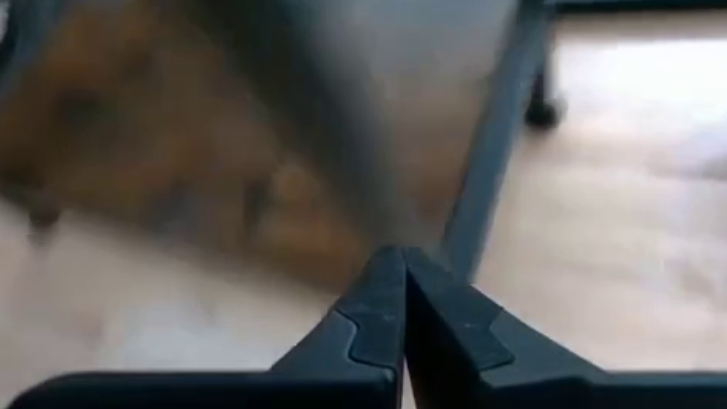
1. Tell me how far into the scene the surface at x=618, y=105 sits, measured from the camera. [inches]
13.9 inches
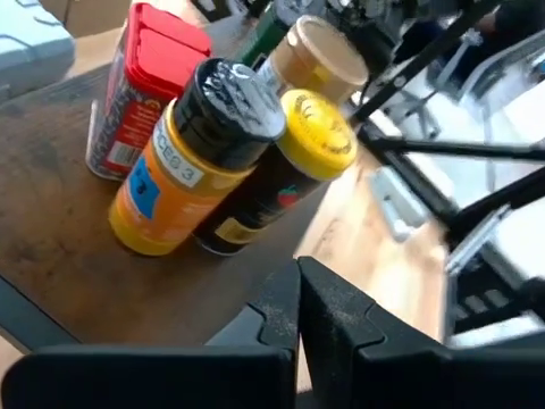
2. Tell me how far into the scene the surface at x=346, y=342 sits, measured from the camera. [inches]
2.4 inches
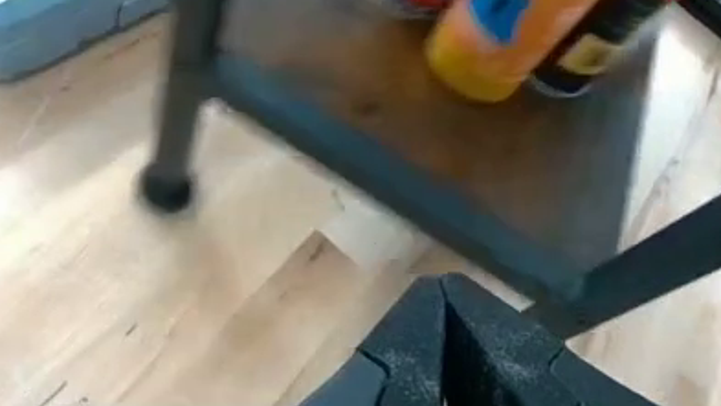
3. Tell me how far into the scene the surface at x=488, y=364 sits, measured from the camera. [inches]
2.8 inches
